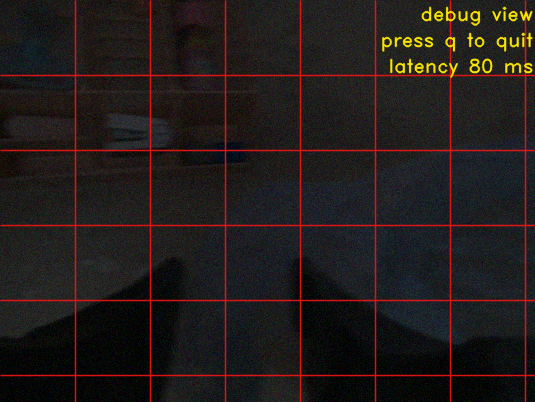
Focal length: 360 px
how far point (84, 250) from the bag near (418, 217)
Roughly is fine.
~13 in
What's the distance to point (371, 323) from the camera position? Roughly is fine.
~3 in
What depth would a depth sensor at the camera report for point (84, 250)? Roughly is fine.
~14 in
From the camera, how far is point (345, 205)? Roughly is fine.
~8 in
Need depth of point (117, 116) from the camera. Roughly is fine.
~14 in
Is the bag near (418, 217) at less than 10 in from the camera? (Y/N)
Y
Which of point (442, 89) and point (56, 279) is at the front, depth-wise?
point (56, 279)
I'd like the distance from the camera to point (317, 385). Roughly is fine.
~4 in
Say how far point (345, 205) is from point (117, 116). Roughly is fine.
~10 in
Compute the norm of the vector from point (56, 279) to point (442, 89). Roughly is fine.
~24 in
